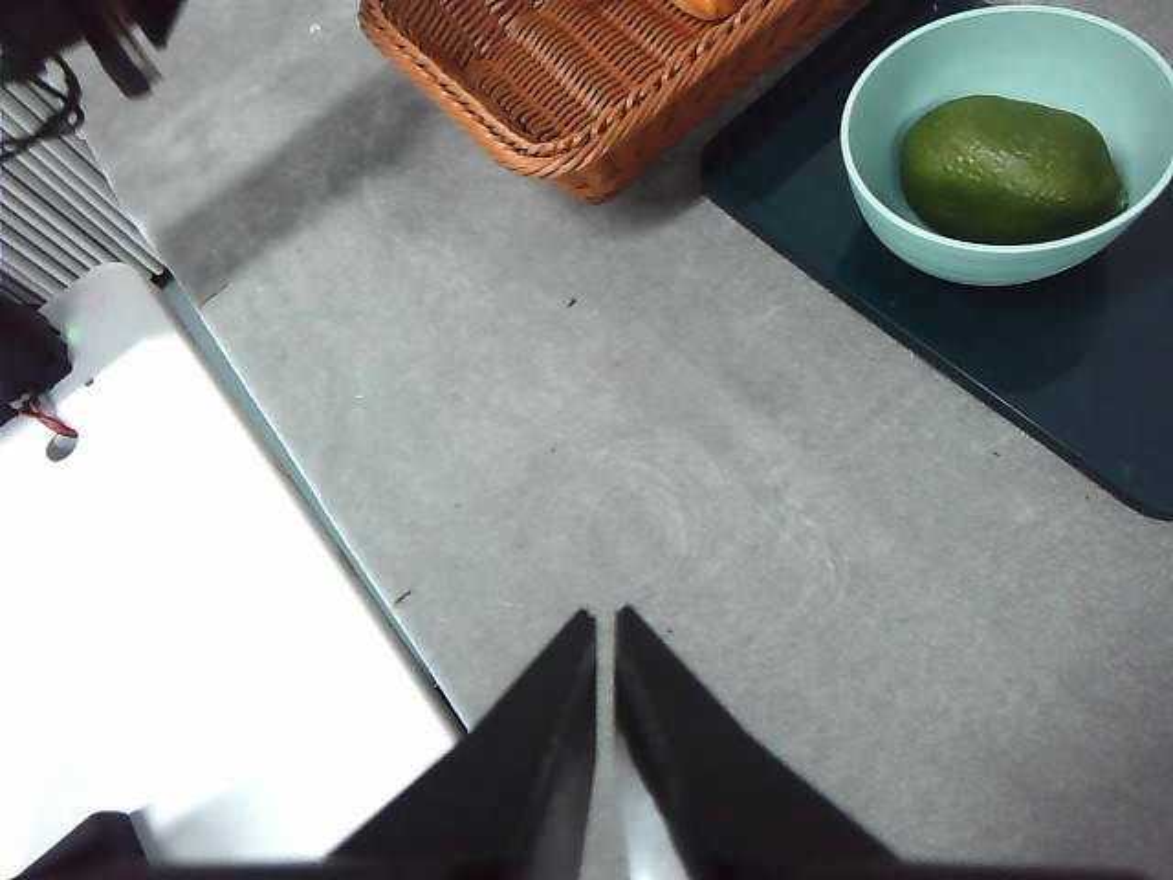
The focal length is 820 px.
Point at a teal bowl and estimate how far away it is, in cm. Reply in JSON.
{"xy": [880, 81], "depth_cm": 33.8}
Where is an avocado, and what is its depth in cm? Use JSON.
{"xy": [1008, 169], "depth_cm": 30.9}
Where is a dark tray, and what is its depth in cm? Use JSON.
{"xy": [1082, 367], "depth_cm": 32.4}
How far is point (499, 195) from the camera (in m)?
0.443
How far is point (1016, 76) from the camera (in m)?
0.347
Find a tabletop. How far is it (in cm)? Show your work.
Position in the image: (734, 550)
Opposite edges: (448, 689), (786, 262)
Size in the image = sqrt((786 - 448)^2 + (689 - 262)^2) = 545 px
Physical size: about 23.9 cm
Depth = focal length * physical size / size in the image = 820 * 23.9 / 545 = 36.0 cm
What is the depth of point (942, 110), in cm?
33.0
